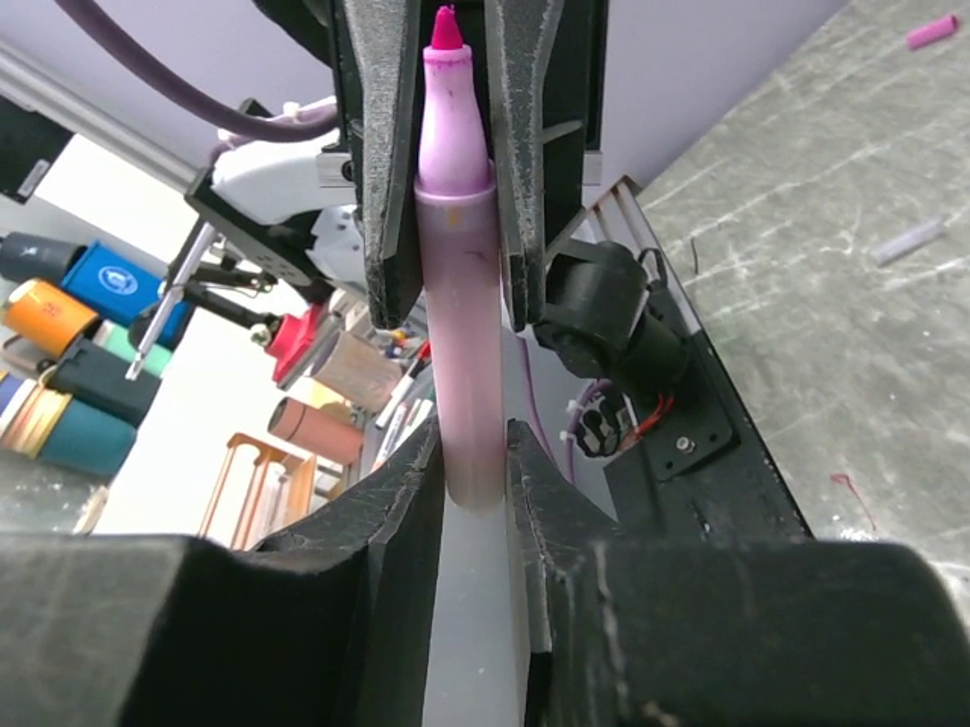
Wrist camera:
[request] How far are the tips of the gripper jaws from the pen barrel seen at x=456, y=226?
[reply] about 2.6in
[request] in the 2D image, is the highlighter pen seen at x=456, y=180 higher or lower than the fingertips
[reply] higher
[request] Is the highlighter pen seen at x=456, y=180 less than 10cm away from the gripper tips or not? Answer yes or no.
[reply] yes
